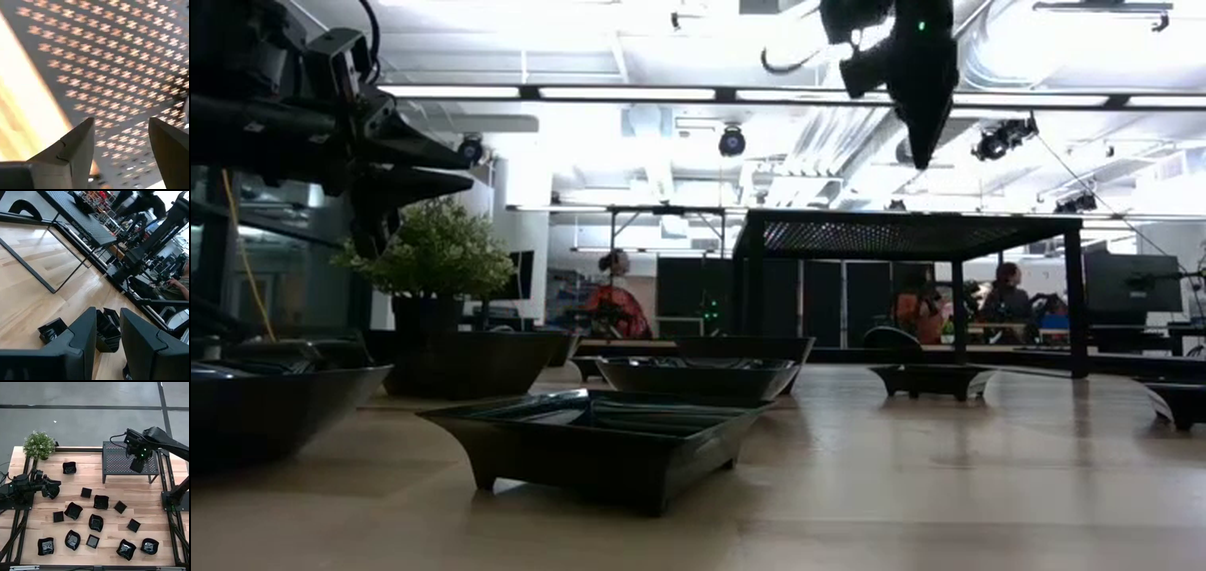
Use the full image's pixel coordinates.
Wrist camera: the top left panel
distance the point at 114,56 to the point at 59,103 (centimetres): 13.5
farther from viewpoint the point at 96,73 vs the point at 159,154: point at 96,73
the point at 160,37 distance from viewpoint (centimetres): 30.4
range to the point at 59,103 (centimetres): 32.8
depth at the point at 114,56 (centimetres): 30.8
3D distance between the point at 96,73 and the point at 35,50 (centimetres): 11.0
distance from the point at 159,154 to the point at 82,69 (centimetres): 24.4
